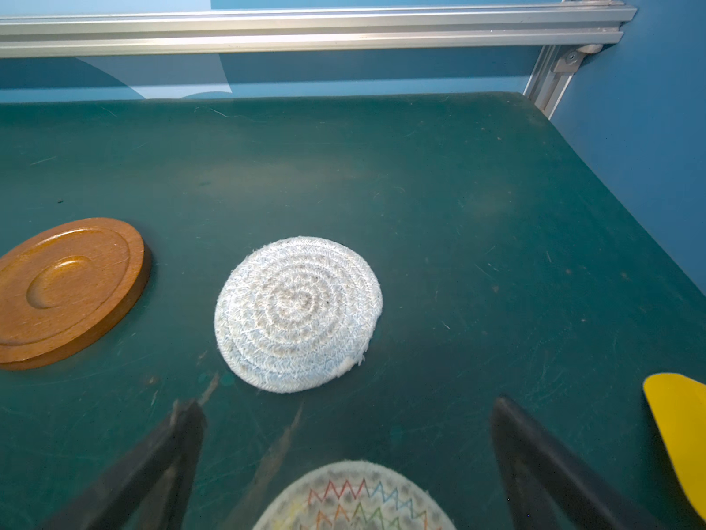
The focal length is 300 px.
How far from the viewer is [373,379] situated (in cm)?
17.8

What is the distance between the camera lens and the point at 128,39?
295 millimetres

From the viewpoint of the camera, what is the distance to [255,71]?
360mm

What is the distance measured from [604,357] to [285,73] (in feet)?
1.337

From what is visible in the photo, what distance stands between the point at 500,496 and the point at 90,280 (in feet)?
0.898

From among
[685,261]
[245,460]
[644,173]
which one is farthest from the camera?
[644,173]

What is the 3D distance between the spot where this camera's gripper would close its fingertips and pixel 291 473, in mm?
79

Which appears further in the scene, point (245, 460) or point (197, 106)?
point (197, 106)

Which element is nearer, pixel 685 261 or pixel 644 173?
pixel 685 261

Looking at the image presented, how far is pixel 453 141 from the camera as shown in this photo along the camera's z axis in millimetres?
325

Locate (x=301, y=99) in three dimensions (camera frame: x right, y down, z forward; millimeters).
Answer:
(-69, -205, 376)

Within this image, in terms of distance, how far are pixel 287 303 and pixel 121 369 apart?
103 mm

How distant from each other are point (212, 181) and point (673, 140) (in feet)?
1.348

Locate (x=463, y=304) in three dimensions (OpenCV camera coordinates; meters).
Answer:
(0.075, 0.025, 0.209)

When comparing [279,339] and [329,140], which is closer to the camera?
[279,339]

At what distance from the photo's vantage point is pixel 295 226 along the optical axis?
24.6cm

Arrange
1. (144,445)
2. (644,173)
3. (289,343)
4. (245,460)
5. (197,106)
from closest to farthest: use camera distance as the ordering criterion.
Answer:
1. (144,445)
2. (245,460)
3. (289,343)
4. (644,173)
5. (197,106)

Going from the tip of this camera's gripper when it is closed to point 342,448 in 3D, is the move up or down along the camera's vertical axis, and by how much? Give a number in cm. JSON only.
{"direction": "down", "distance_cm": 4.4}

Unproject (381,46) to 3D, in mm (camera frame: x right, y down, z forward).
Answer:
(30, -220, 307)

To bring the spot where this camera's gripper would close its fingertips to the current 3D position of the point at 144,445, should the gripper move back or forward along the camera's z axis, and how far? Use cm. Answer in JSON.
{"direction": "back", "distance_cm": 2.5}

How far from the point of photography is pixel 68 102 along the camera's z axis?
36.1 centimetres

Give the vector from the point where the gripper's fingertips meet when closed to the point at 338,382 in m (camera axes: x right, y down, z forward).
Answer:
(-0.003, 0.019, 0.079)

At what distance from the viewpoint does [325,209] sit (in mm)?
260

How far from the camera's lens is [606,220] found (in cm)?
26.1

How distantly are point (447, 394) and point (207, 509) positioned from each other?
0.132 meters

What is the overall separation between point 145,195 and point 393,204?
22.8cm

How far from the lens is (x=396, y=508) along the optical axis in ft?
0.469
